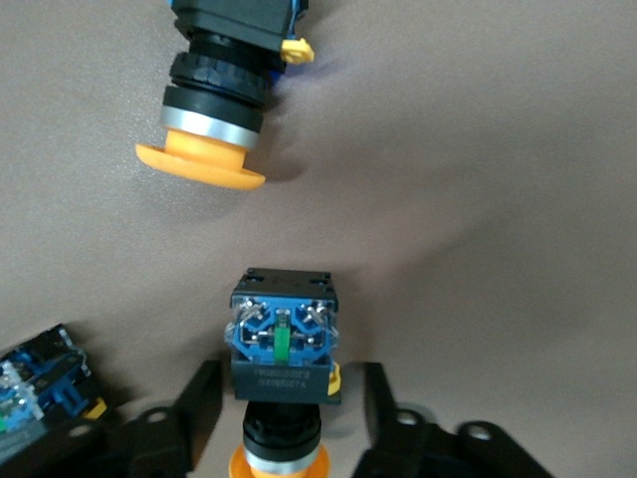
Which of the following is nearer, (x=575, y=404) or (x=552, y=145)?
(x=552, y=145)

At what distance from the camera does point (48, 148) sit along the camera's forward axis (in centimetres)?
14.0

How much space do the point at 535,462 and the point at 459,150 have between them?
9.8cm

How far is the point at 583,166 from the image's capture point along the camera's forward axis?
0.140 m

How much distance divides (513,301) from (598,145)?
0.065 meters

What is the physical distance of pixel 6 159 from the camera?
14.1cm

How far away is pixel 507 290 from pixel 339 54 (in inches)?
4.30

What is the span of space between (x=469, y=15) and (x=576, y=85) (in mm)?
45

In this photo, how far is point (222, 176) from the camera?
0.365 ft

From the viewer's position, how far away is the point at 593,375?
160mm

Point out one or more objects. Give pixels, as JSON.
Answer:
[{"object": "yellow button", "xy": [284, 472]}]

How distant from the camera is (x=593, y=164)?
0.140 metres

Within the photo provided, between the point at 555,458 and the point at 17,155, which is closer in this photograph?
the point at 17,155

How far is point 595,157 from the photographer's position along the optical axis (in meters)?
0.139

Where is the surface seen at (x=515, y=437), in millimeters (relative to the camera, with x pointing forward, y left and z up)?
(168, -85, -87)

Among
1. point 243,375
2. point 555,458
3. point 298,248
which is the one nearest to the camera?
point 243,375

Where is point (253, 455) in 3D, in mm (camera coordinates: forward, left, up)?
(133, 24, -75)

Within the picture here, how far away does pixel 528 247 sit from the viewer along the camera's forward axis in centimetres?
14.8
